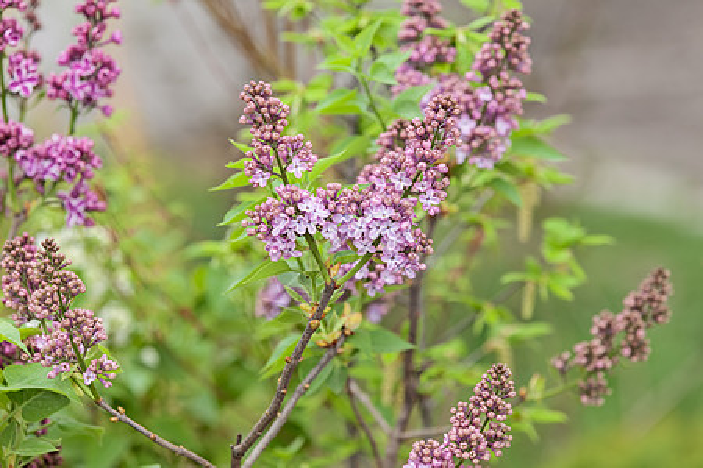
### Estimate the distance from the camera to the green leaf at (263,273).
Its depth is about 76.2 cm.

### If you stretched a string from the spot at pixel (363,225) straight to the green leaf at (263,273), how long would it be?
They're about 7.5 cm apart.

### Give the 3D distance separating the spot at pixel (292,158) and the spot at pixel (286,202).
They're about 2.9 cm apart.

### How far off is the spot at pixel (292,158) from whoever took this picture?
Maybe 74.3 cm.

